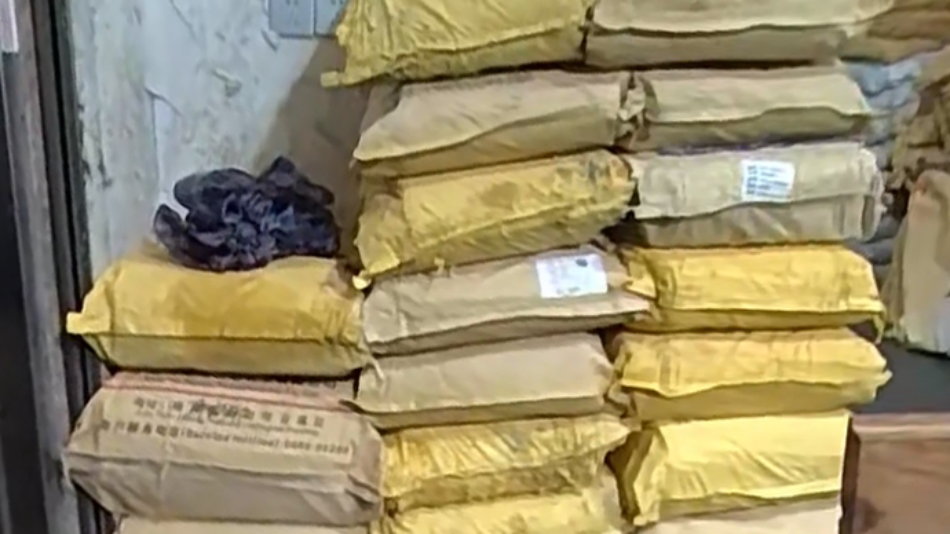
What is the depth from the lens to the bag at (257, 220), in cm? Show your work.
Edges: (153, 230), (334, 203)
Real size parallel to the image plane ≈ 29.2 cm
Apparent size = √((334 − 153)² + (230 − 203)²) = 183 px
Focal length ≈ 940 px
Distance from the camera = focal length × real size ÷ apparent size = 940 × 29.2 ÷ 183 = 150.0 cm
